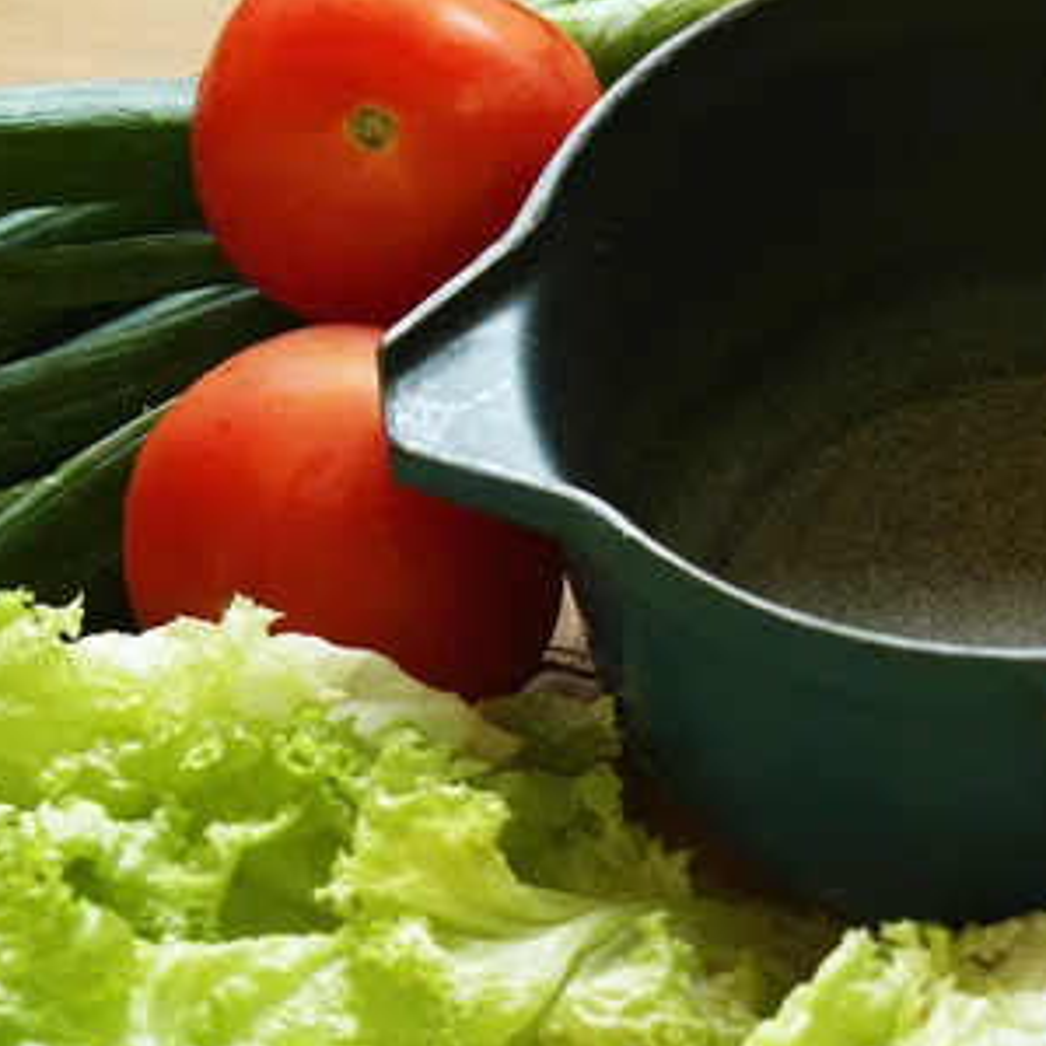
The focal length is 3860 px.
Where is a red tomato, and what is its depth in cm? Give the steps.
Pixel: (327, 523)
Opposite edges: (155, 425), (547, 641)
Size in pixels = √((547 - 155)² + (641 - 425)²) = 448 px
Physical size ≈ 7.4 cm
Distance from the camera = focal length × physical size / size in pixels = 3860 × 7.4 / 448 = 63.8 cm
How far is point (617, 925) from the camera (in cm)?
59.2
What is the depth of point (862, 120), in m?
0.658
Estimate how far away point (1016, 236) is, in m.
0.679
